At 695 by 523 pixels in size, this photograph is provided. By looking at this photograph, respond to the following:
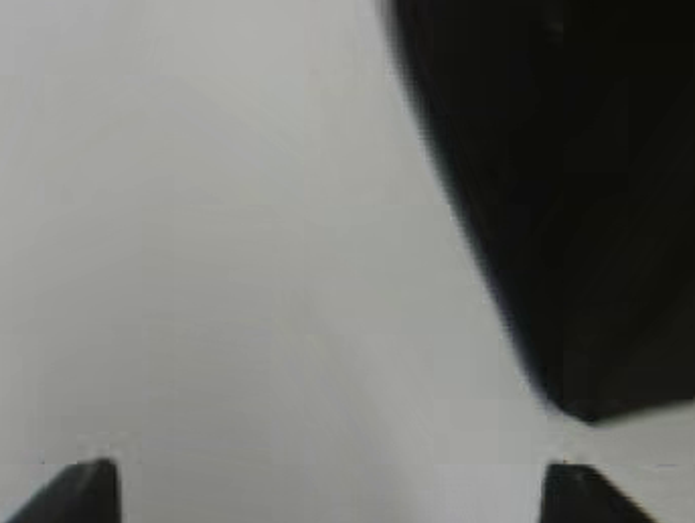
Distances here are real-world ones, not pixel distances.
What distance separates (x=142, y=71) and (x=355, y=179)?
0.248 ft

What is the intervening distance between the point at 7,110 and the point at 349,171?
4.23 inches

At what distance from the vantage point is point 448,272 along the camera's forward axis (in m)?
0.280

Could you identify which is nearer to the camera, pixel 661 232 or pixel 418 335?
pixel 661 232

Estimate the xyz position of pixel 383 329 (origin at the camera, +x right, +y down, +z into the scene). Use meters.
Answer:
(0.010, 0.019, 0.276)

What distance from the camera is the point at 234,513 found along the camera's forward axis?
0.856 ft

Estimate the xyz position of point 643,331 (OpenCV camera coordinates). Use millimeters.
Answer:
(64, 15, 219)

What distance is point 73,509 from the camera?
0.101 m

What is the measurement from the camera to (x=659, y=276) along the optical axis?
202 mm

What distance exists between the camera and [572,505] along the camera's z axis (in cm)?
10.4

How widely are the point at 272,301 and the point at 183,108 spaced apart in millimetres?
68

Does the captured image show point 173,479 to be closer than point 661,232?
No

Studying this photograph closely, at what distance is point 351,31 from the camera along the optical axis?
30.8 cm

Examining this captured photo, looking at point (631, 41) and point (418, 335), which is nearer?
point (631, 41)

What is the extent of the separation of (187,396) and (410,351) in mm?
62

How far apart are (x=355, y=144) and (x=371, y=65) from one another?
0.027 m

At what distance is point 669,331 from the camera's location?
0.218 m

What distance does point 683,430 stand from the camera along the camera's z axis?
0.871 ft

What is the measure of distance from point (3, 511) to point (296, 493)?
0.079 metres

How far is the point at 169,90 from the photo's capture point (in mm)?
303

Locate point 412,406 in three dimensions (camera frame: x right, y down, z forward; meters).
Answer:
(0.017, 0.039, 0.269)
